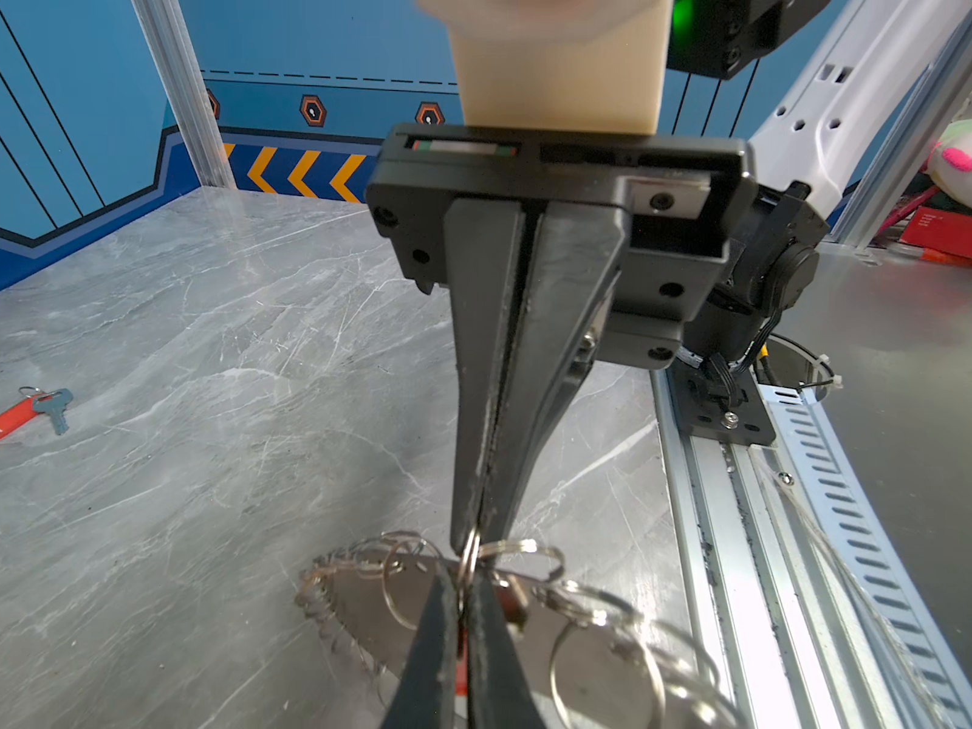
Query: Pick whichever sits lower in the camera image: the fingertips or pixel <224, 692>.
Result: Pixel <224, 692>.
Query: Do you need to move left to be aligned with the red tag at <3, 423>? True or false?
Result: True.
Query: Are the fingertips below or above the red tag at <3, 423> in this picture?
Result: Below.
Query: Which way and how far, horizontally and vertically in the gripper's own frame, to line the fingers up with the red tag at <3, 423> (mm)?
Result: 355 to the left, then 99 down
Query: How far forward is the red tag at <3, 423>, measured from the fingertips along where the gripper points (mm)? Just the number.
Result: 207
